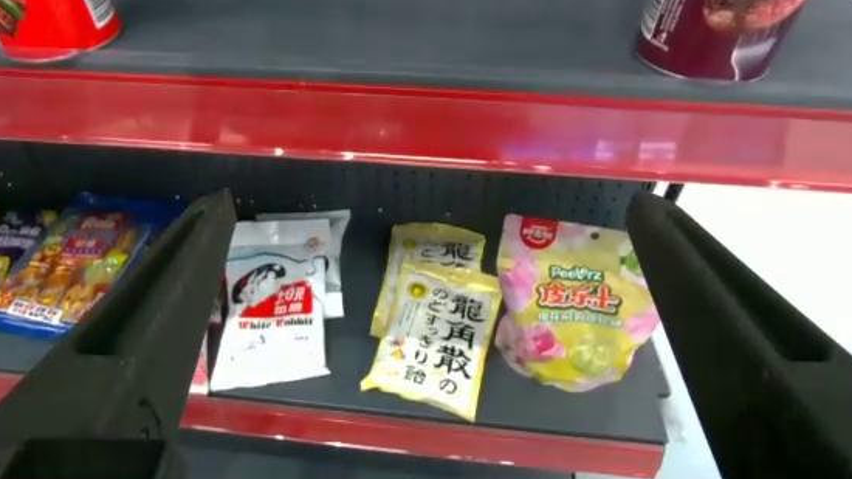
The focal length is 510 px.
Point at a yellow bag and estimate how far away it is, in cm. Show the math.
Location: (432, 348)
Edge pixels: (390, 321), (487, 350)
Size in the image = √((487 - 390)² + (350 - 321)²) = 101 px
Real size ≈ 12.1 cm
Depth = focal length × real size / size in the image = 510 × 12.1 / 101 = 61.1 cm
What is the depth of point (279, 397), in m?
0.590
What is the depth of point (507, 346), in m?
0.611
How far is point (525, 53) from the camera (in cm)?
28.0
